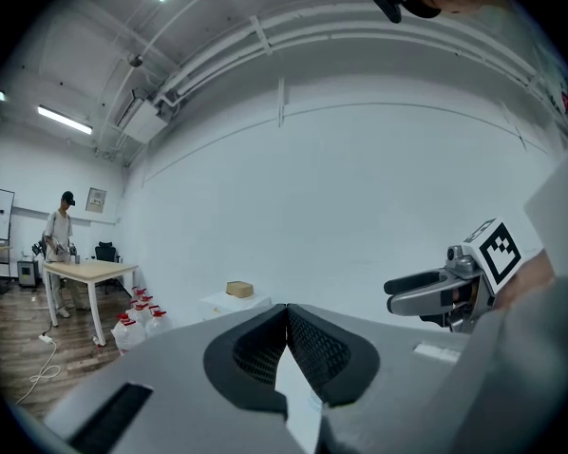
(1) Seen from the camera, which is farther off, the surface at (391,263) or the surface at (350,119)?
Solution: surface at (350,119)
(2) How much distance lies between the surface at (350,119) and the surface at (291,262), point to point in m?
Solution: 1.073
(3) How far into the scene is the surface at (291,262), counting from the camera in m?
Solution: 0.840
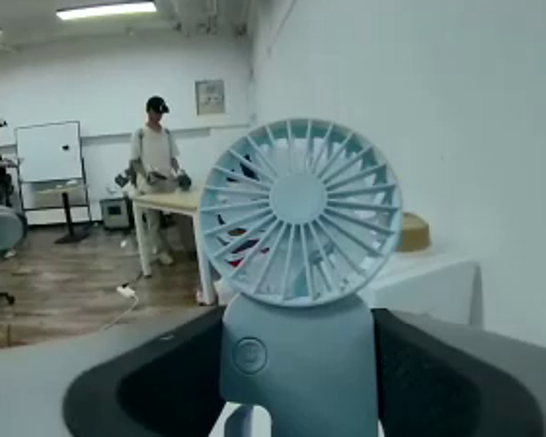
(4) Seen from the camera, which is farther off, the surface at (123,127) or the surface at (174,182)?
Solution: surface at (123,127)
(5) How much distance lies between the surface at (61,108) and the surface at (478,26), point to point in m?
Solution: 5.716
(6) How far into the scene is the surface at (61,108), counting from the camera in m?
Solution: 4.274
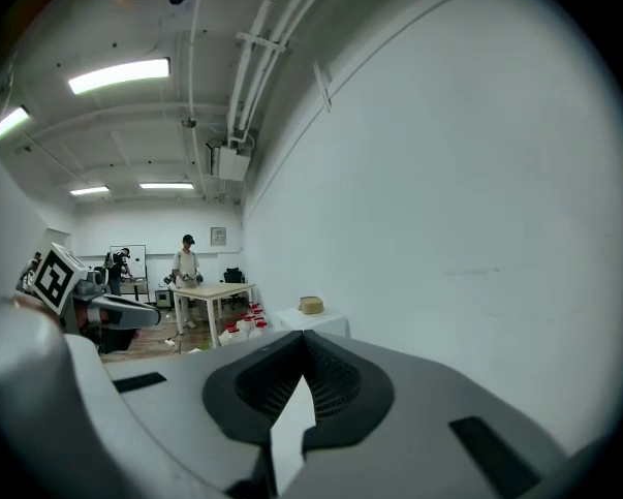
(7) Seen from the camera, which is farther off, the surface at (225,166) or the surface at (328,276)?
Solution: surface at (225,166)
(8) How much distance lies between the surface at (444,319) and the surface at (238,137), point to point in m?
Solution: 2.702
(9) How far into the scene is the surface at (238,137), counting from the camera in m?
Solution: 1.809
